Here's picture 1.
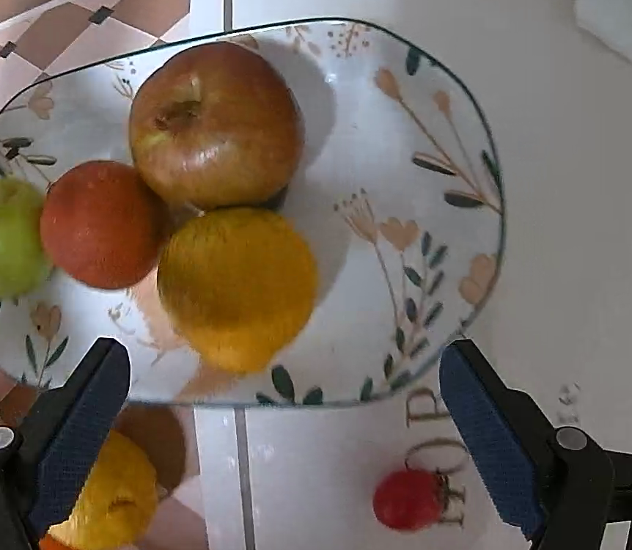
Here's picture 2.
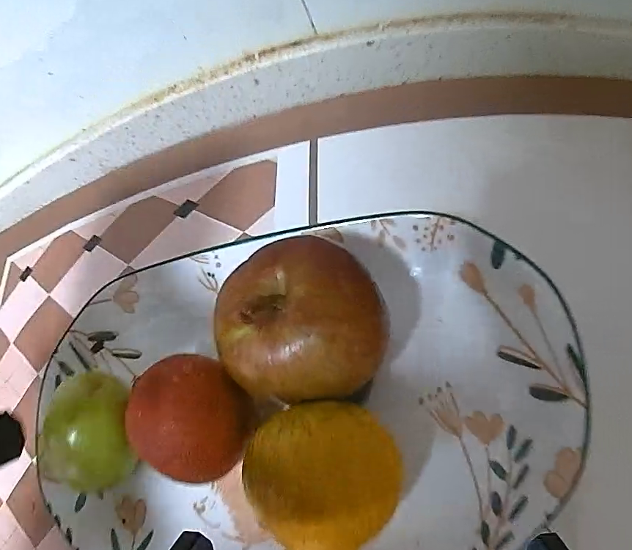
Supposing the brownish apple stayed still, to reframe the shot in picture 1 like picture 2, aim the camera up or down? up
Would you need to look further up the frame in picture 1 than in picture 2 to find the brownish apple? yes
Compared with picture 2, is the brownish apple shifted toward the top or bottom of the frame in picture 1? top
